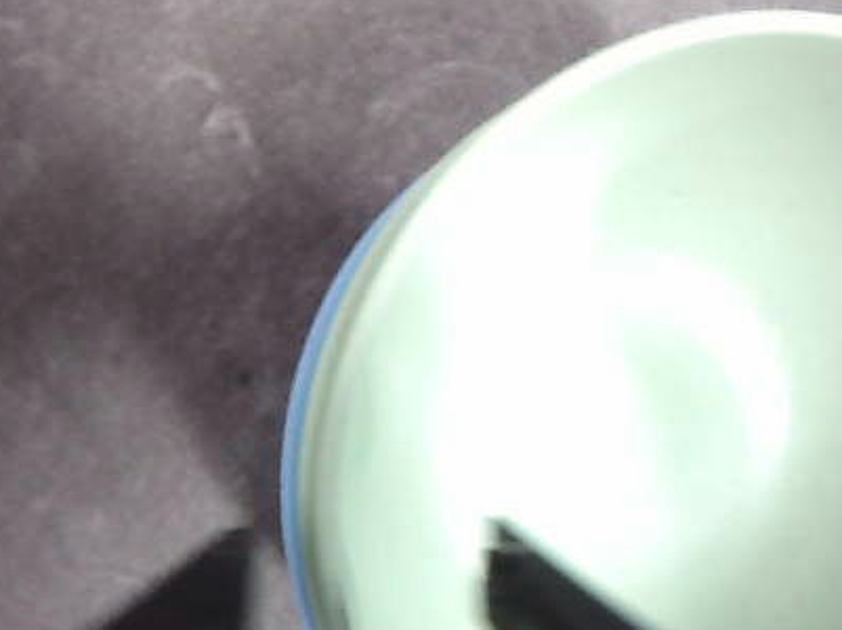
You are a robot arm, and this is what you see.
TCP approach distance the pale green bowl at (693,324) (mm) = 76
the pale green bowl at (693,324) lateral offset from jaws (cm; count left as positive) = -7
